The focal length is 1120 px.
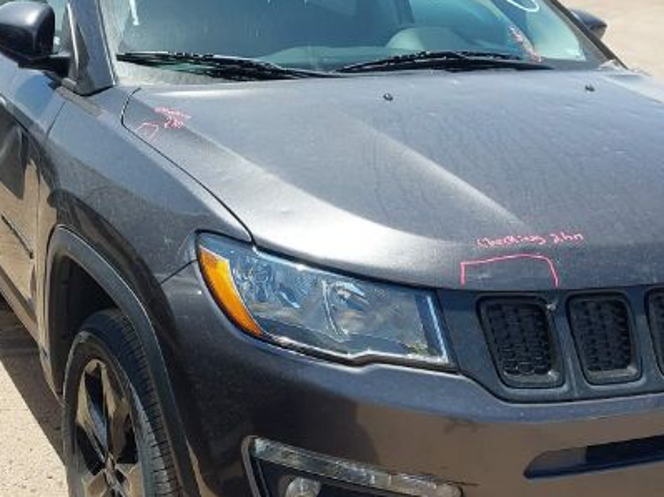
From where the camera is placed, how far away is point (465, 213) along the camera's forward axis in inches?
86.5

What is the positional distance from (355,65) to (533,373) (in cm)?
136

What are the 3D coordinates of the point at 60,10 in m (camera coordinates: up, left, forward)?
(0.69, 0.79, 3.23)

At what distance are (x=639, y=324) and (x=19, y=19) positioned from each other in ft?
5.86

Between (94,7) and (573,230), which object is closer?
(573,230)

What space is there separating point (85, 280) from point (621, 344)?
1.35 meters

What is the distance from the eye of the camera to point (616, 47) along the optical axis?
1643cm

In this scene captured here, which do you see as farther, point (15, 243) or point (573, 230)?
point (15, 243)

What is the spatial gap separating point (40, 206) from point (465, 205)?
1313 millimetres

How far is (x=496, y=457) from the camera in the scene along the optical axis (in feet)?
6.49

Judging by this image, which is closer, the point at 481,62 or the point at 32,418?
the point at 481,62

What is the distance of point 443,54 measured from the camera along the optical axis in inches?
130

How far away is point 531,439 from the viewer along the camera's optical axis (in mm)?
1987

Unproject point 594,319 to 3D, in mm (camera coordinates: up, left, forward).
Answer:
(-134, -487, 2110)

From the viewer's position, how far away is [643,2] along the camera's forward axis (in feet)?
93.3

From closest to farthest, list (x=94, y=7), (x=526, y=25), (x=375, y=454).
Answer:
(x=375, y=454) < (x=94, y=7) < (x=526, y=25)

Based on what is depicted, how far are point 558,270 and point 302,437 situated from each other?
56 centimetres

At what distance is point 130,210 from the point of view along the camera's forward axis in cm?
245

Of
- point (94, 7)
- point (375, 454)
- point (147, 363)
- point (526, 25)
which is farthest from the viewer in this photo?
point (526, 25)

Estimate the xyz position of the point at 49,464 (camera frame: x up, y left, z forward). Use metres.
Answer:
(-0.71, 0.92, 3.58)

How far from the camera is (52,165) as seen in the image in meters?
2.92

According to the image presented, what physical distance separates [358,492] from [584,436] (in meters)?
0.42

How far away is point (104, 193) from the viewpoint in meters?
2.58
